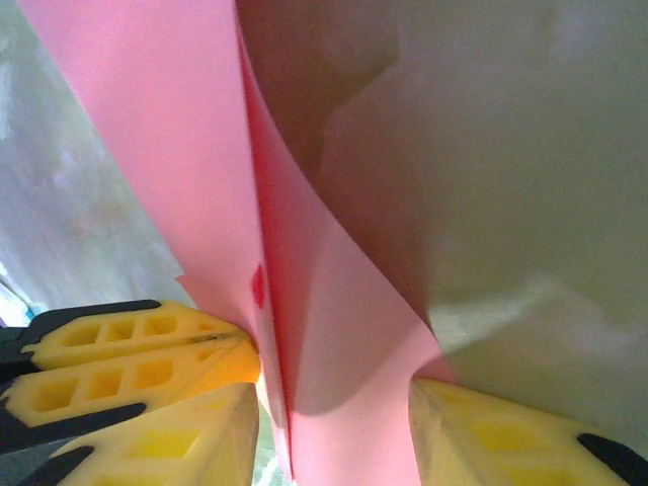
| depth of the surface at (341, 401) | 11.3 cm |
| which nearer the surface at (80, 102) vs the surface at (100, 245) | the surface at (80, 102) |
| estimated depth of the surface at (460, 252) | 6.8 cm |
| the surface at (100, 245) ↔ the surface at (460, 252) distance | 16.3 cm |
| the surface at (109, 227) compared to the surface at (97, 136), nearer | the surface at (97, 136) |
